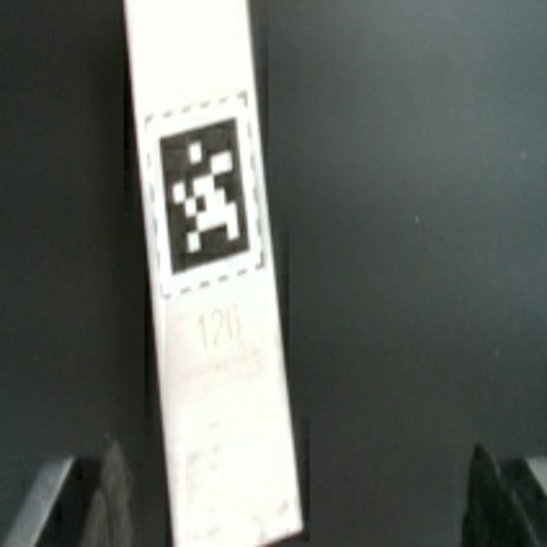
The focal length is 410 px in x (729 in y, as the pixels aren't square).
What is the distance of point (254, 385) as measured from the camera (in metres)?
0.10

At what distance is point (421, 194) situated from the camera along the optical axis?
5.44 inches

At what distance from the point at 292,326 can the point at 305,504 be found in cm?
3.2

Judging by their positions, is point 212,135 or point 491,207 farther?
point 491,207

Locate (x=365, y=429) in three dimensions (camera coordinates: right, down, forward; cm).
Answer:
(2.9, 2.8, 13.2)

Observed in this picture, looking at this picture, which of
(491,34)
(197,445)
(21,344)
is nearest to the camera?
(197,445)

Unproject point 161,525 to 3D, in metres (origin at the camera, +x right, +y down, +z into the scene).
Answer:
(-0.034, 0.043, 0.124)

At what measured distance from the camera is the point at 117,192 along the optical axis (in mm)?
128

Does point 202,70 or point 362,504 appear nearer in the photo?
point 202,70

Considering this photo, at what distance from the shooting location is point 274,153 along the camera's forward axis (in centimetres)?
13.4

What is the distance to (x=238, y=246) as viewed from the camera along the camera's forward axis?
100mm

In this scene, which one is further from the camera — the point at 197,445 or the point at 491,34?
the point at 491,34

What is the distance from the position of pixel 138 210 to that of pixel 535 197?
0.442 feet

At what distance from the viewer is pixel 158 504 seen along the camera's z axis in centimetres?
12.4

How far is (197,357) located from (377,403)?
0.06m

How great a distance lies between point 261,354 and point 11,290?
0.08m

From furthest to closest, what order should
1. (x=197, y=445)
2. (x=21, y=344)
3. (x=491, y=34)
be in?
(x=491, y=34), (x=21, y=344), (x=197, y=445)

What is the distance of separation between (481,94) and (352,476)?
87 millimetres

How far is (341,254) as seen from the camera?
13.4cm

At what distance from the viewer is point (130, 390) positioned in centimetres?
12.5

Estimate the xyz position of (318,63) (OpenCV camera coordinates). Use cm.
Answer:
(1.5, -4.0, 13.7)

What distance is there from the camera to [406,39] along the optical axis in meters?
0.14
